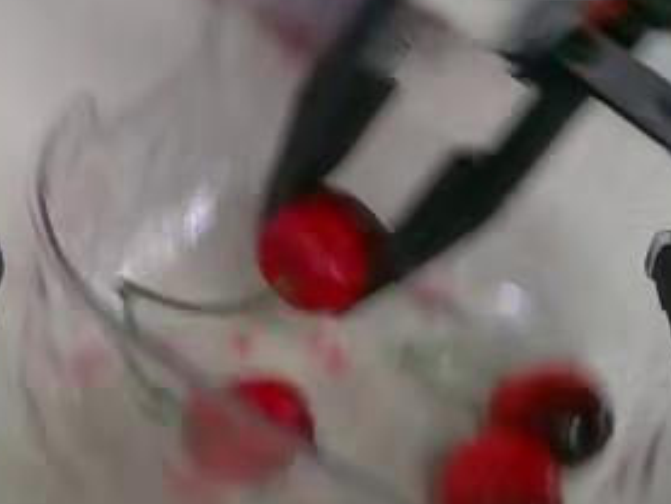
Roughly how long would you say the cherry at (548, 401) is in centimetres? 3.0
For this image, determine the depth of the cherry at (548, 401). Use centimetres. 24.0
